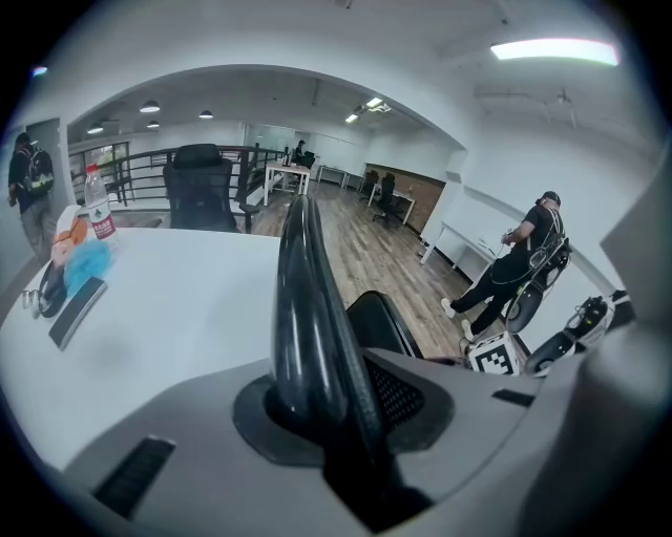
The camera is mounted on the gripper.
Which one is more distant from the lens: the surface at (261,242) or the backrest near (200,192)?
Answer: The backrest near (200,192)
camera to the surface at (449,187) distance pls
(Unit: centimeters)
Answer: 269.8 centimeters
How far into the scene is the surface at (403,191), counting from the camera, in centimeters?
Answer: 431.8 centimeters
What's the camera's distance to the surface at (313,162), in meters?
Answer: 4.473 meters
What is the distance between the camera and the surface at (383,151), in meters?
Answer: 5.173 meters
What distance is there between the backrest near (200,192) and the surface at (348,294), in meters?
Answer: 1.477 meters
